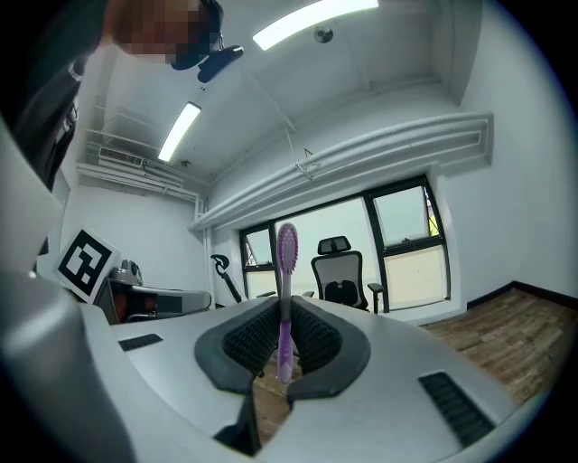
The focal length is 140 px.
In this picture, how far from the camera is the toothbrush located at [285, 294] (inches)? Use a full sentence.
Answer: Looking through the camera, the toothbrush located at [285, 294] is about 4.1 in away.
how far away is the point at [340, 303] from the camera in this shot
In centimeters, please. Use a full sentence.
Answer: In camera coordinates, the point at [340, 303] has a depth of 119.1 cm.
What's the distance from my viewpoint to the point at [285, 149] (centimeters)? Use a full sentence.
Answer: In camera coordinates, the point at [285, 149] has a depth of 206.1 cm.
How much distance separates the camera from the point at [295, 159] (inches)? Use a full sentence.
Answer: The z-distance from the camera to the point at [295, 159] is 76.2 in.
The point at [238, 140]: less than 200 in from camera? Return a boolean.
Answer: true
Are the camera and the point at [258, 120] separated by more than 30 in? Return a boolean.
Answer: true
